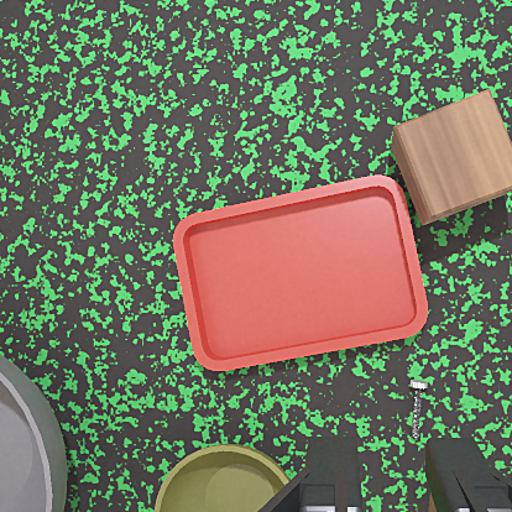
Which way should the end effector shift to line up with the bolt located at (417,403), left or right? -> Right, no doubt.
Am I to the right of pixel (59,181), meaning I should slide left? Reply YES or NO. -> YES
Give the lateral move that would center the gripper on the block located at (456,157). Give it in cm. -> 4.7 centimetres right, more or less.
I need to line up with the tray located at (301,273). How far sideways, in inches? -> From here, 1.2 inches left.
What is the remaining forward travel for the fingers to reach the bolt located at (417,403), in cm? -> Roughly 19.6 centimetres ahead of the tips.
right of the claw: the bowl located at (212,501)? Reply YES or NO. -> NO
